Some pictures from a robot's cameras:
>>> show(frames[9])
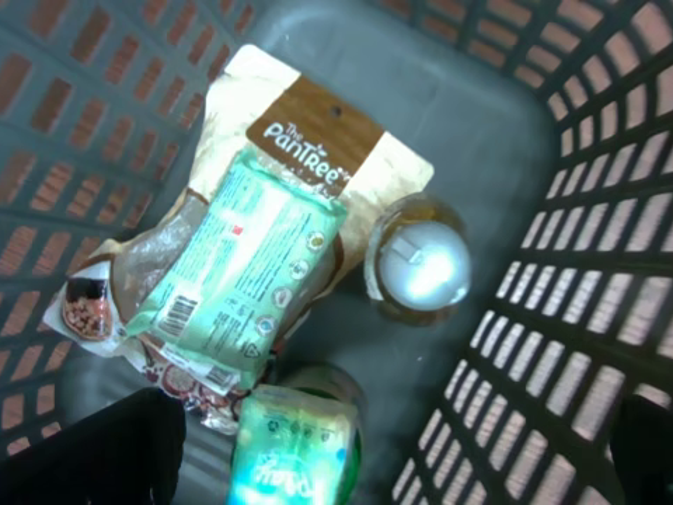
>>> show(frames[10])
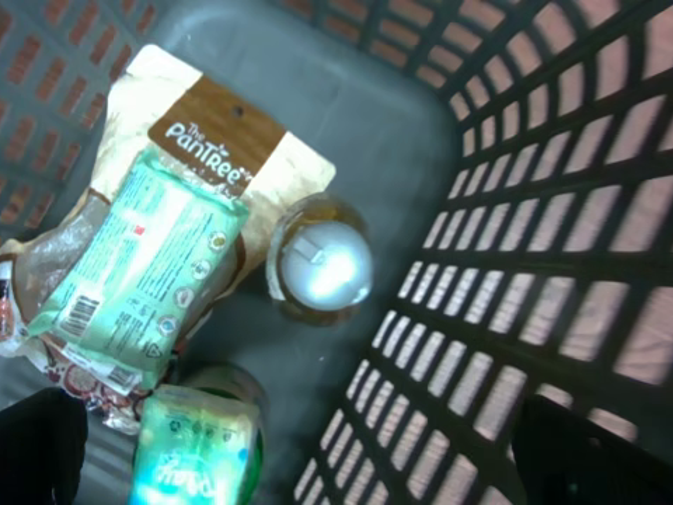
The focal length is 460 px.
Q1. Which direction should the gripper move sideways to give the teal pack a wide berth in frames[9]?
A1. right

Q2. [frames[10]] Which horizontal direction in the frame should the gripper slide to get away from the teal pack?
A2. right

